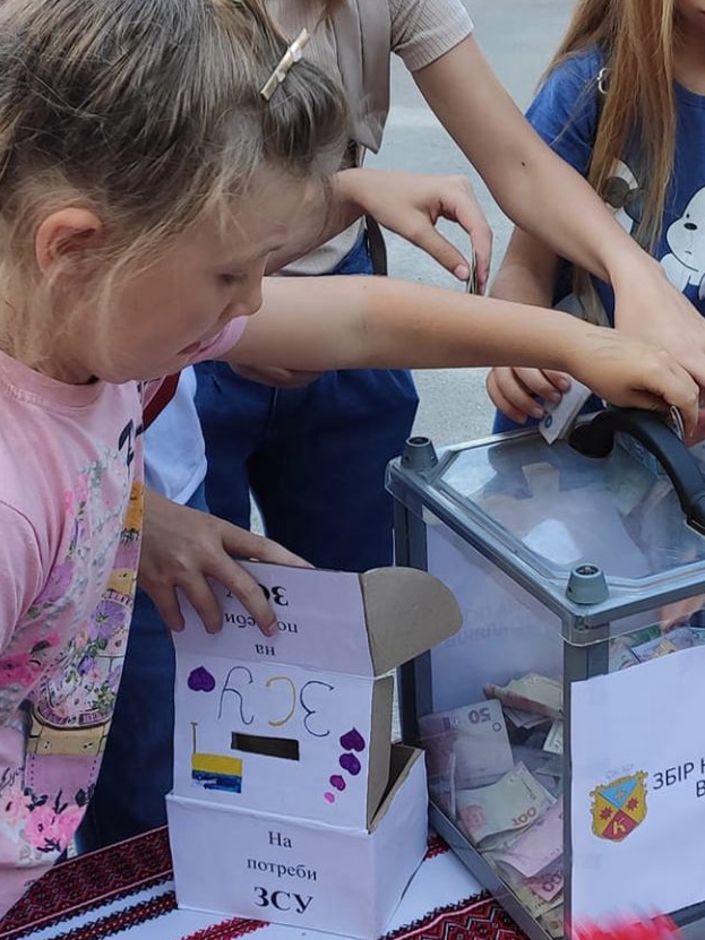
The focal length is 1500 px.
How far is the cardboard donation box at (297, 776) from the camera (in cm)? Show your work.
Endpoints: (318, 569), (321, 933)
True size ≈ 26.8 cm
Apparent size = sqrt((321 - 318)^2 + (933 - 569)^2) = 364 px
Distance from the camera = focal length * true size / apparent size = 1500 * 26.8 / 364 = 110.4 cm
